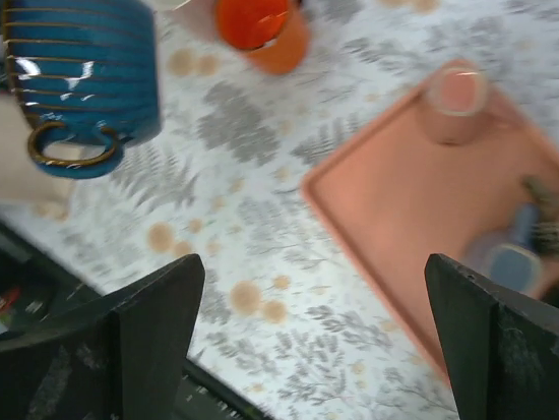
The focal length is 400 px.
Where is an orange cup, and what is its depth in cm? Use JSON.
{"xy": [261, 21], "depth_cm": 49.7}
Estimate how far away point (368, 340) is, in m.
0.460
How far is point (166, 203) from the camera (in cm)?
53.6
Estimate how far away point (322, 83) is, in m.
0.484
